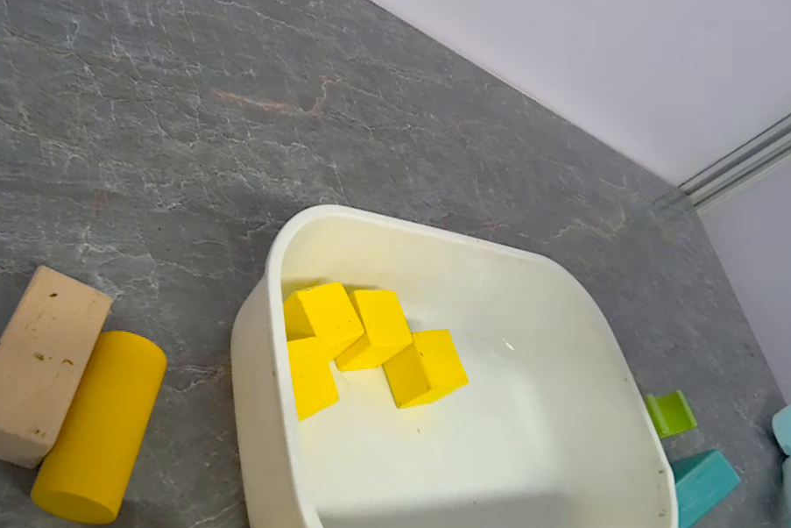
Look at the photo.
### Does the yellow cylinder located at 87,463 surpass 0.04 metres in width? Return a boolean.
false

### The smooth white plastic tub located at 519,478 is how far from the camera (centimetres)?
roughly 35 centimetres

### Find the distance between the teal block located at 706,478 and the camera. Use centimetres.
roughly 42 centimetres

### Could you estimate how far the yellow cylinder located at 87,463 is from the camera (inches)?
roughly 8 inches

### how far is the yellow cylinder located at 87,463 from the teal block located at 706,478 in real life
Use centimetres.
roughly 43 centimetres

